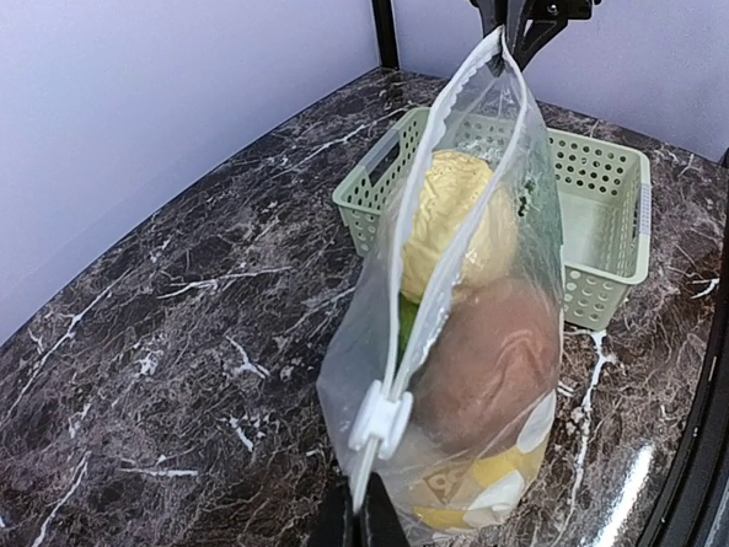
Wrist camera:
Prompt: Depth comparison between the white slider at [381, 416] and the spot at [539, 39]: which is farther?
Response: The spot at [539, 39].

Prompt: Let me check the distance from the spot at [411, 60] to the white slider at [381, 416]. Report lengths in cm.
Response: ~92.6 centimetres.

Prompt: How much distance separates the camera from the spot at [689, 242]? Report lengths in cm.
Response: ~39.8 centimetres.

